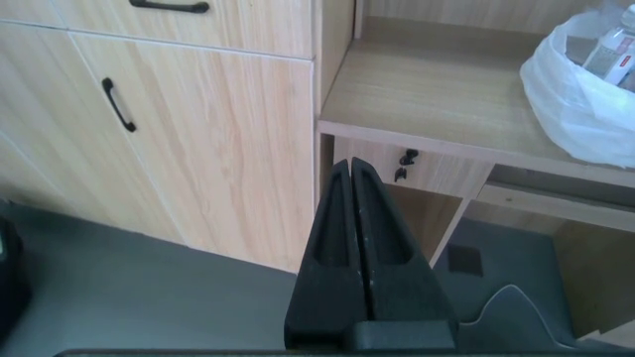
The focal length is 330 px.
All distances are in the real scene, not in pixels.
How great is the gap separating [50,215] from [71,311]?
345mm

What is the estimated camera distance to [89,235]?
0.961 metres

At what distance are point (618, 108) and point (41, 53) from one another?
0.849m

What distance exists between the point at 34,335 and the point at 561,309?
4.517ft

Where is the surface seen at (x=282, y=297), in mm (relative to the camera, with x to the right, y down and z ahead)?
(-86, 297, 864)

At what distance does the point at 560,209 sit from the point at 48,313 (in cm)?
116.0

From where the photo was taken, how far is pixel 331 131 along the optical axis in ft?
1.725

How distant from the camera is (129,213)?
2.799ft

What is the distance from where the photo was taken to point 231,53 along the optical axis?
46.3cm

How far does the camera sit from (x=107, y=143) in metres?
0.664

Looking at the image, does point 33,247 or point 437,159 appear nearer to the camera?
point 437,159

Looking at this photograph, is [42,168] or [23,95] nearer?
[23,95]

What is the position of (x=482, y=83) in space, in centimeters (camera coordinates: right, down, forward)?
(30.3, -18.2, 58.6)

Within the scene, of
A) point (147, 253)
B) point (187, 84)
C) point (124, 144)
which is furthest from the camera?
point (147, 253)

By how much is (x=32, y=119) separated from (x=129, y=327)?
1.713 ft

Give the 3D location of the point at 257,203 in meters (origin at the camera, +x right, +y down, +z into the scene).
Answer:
(-0.124, 0.042, 0.703)

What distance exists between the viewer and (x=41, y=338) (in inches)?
31.27

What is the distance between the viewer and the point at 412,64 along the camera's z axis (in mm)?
621

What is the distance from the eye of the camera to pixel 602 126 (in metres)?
0.421

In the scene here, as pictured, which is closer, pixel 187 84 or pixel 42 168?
pixel 187 84

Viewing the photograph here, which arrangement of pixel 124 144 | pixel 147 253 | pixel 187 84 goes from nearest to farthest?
pixel 187 84
pixel 124 144
pixel 147 253

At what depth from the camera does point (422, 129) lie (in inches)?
20.08

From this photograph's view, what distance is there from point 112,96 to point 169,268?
0.514 m
